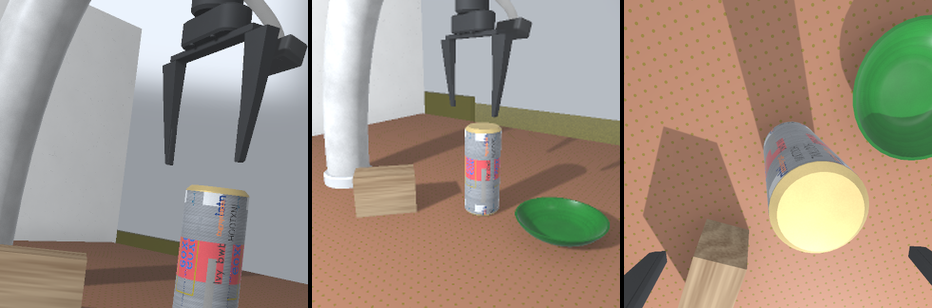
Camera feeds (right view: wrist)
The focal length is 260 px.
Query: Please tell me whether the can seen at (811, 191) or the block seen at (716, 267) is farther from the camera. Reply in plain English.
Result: Of the can seen at (811, 191) and the block seen at (716, 267), the more distant from the viewpoint is the block.
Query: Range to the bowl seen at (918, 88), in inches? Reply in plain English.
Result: The camera is separated from the bowl seen at (918, 88) by 10.0 inches.
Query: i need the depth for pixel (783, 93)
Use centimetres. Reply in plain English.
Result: Seen from the camera, pixel (783, 93) lies at a depth of 24.9 centimetres.
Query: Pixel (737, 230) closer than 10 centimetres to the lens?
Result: no
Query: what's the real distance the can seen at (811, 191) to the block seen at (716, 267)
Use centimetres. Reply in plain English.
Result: A string stretched from the can seen at (811, 191) to the block seen at (716, 267) would measure 13.9 centimetres.
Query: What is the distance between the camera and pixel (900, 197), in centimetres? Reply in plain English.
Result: From the viewpoint of this photo, pixel (900, 197) is 28.8 centimetres away.
